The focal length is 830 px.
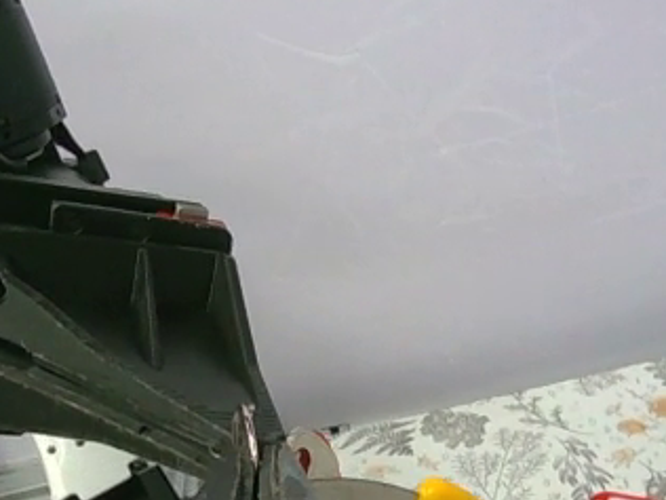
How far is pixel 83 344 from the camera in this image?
181 mm

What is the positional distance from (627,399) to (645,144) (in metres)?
0.22

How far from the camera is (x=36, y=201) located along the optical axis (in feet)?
0.74

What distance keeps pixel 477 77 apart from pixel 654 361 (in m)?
0.29

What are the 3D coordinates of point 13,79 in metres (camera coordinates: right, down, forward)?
(-0.107, -0.057, 0.276)

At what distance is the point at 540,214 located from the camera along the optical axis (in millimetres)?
771

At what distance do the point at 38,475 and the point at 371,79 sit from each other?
1.623ft

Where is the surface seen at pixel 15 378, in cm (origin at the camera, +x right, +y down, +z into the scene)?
(-7.7, 3.1, 19.1)

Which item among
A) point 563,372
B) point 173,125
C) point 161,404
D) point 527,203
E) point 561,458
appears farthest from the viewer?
point 563,372

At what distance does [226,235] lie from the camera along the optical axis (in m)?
0.23

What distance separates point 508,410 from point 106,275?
569mm

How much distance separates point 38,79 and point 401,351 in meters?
0.57

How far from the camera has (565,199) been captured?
768 millimetres

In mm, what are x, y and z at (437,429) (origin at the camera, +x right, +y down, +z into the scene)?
(91, 158, 723)

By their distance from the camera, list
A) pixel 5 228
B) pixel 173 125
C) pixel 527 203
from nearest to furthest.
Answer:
1. pixel 5 228
2. pixel 173 125
3. pixel 527 203

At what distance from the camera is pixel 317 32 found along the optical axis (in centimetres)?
70.0

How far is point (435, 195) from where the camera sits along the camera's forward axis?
0.76 meters

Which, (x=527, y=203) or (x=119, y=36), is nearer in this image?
(x=119, y=36)

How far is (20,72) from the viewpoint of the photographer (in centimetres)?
27.9

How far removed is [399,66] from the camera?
71.6 cm

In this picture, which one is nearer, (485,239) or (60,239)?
(60,239)
